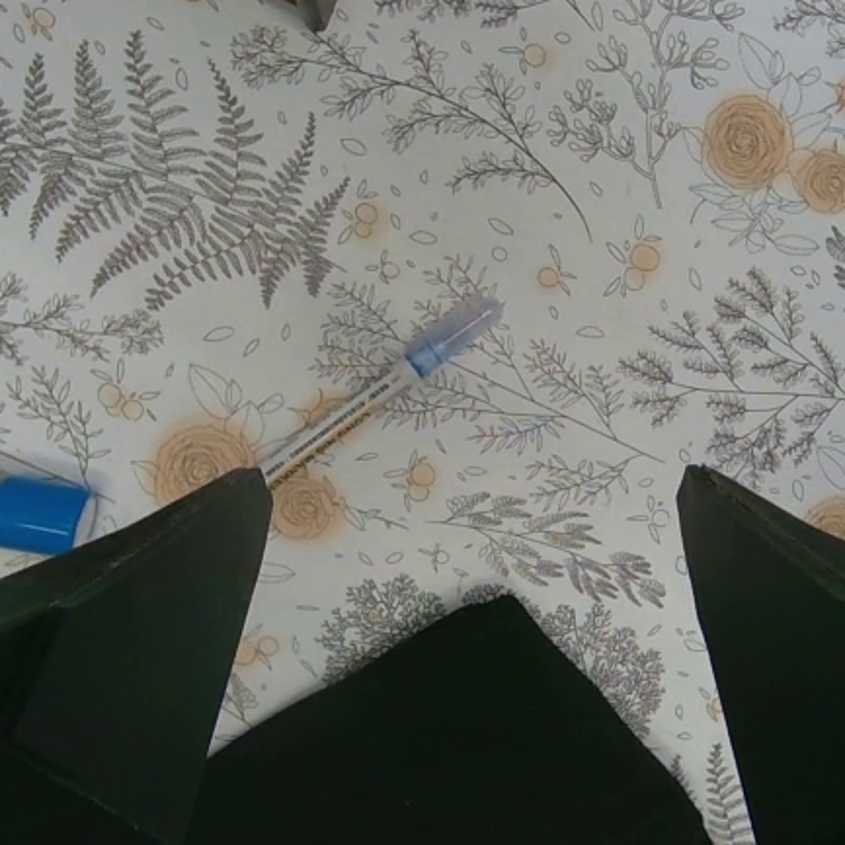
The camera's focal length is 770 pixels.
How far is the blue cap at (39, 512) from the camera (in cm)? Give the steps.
True span ≈ 2.6 cm
Endpoints: (34, 550), (45, 481)
Span in pixels = √((45 − 34)² + (550 − 481)²) = 70 px
Depth = focal length × true span ÷ span in pixels = 770 × 2.6 ÷ 70 = 28.6 cm
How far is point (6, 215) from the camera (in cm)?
29.2
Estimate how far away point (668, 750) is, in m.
0.349
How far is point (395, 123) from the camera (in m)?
0.306
